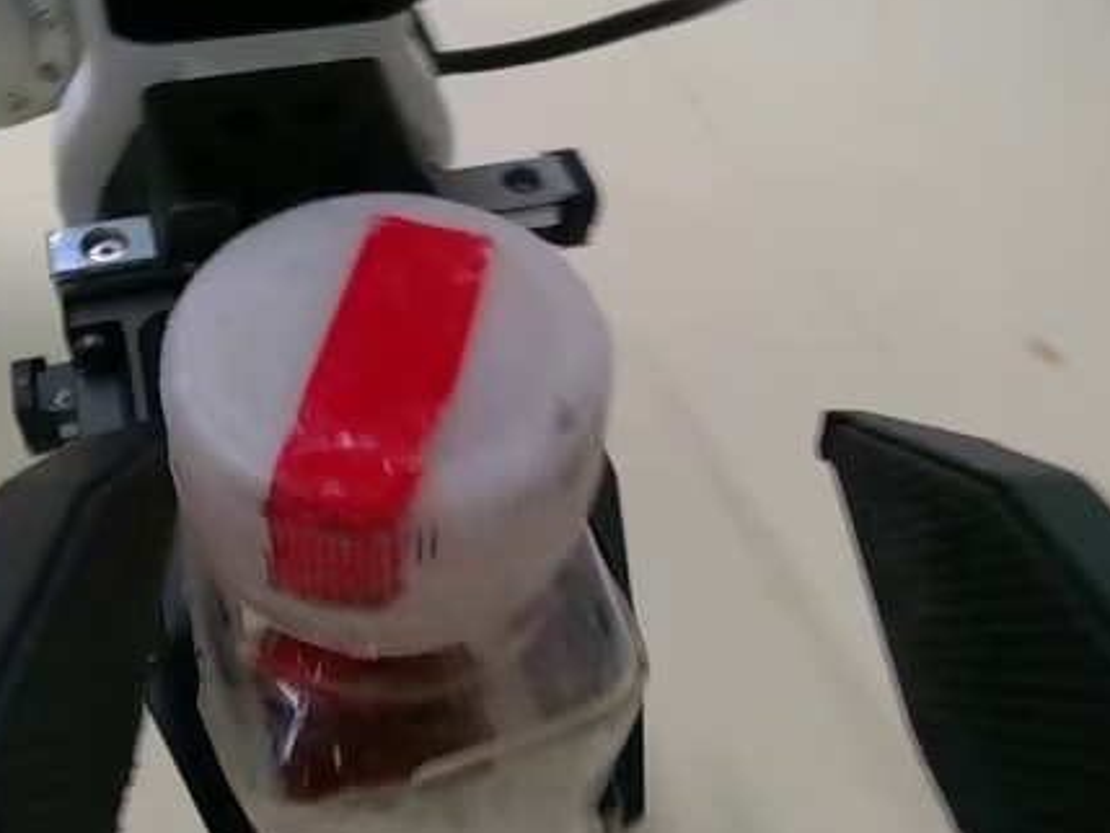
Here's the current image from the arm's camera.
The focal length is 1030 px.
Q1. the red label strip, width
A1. 1.1 cm.

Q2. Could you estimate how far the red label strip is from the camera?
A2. 8.0 cm.

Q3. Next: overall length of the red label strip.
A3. 3.5 cm.

